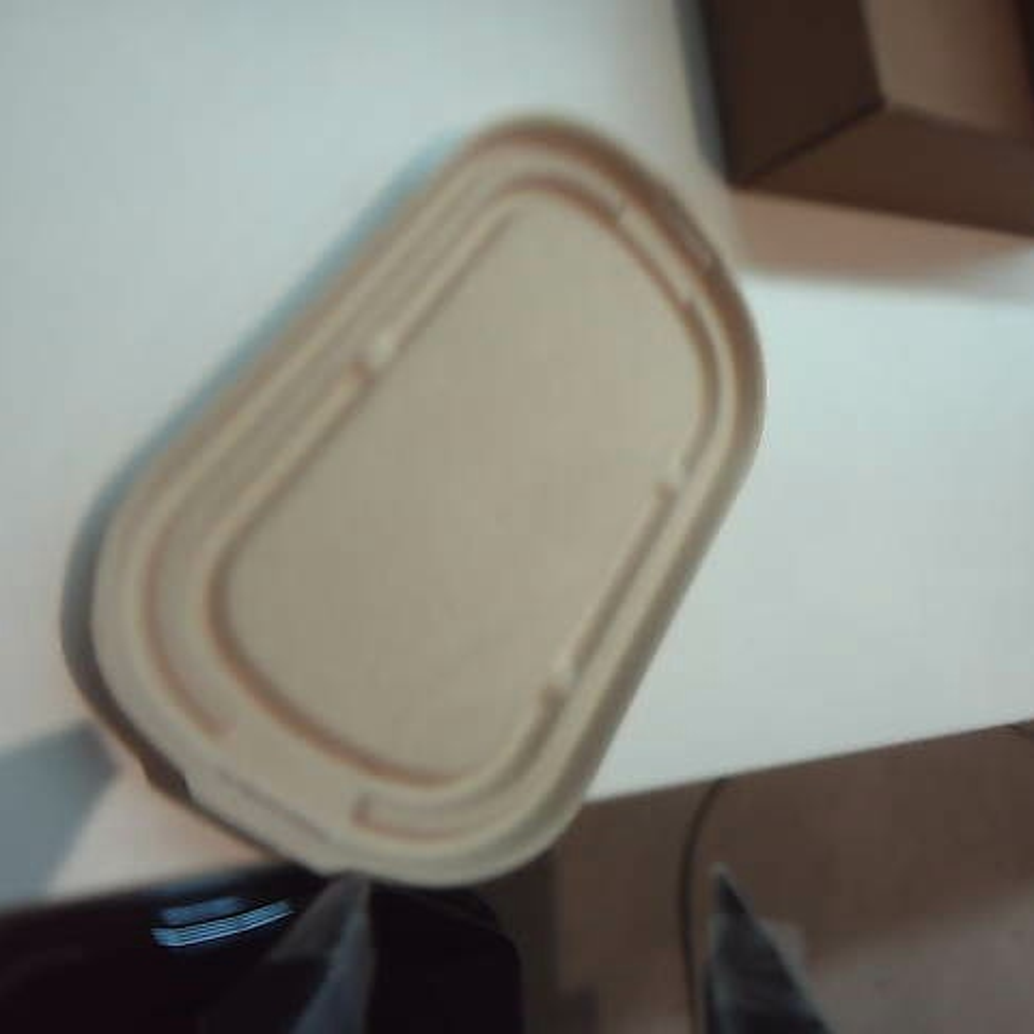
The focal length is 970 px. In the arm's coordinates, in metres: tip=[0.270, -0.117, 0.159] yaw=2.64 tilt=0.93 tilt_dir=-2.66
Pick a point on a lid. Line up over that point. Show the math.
Lid: at (388, 587)
Spot straight below the gripper: (199, 815)
Error right in the picture ≈ 0.036 m
Error up in the picture ≈ 0.051 m
Picture right, in the arm's axes = (cos(yaw), sin(yaw)) = (cos(2.64), sin(2.64)) = (-0.877, 0.481)
Picture up, in the arm's axes = (-sin(yaw), cos(yaw)) = (-0.481, -0.877)
Move = error right × picture right + error up × picture up = 0.036 × (-0.877, 0.481) + 0.051 × (-0.481, -0.877) = (-0.056, -0.027) m
New position = tip + move = (0.270, -0.117) + (-0.056, -0.027) = (0.214, -0.144) m
Distance to move = √((-0.056)² + (-0.027)²) = 0.062 m
Lined up before moving (within 0.02 m)? 0.062 ≥ 0.02, so no
